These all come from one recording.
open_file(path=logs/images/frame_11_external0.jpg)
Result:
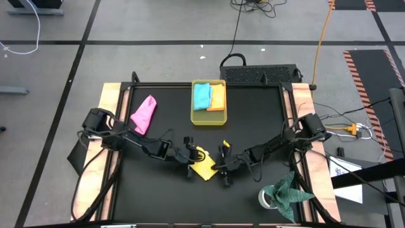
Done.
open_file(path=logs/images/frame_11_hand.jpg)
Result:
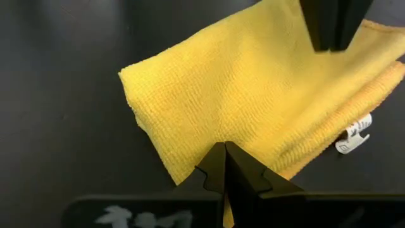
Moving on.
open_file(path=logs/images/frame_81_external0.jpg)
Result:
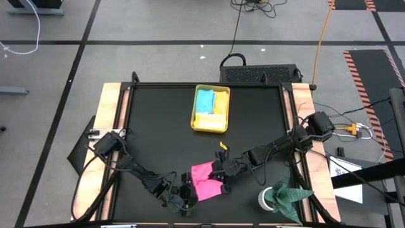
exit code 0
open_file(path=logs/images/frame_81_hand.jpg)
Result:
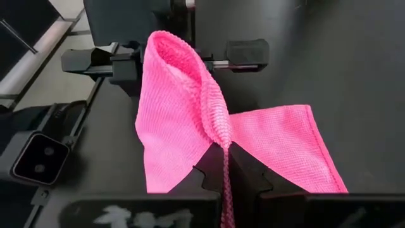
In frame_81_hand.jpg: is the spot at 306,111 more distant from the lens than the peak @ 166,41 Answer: yes
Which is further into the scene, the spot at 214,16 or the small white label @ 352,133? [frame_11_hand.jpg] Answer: the spot at 214,16
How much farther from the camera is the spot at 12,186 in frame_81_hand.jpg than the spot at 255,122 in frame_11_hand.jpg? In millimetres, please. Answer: 110 millimeters
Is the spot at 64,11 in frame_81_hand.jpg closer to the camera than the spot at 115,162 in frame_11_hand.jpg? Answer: no
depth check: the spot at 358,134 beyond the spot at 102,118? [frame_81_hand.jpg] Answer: no
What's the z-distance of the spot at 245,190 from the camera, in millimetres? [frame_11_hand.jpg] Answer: about 68 millimeters
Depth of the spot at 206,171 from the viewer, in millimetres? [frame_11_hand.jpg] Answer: about 71 millimeters
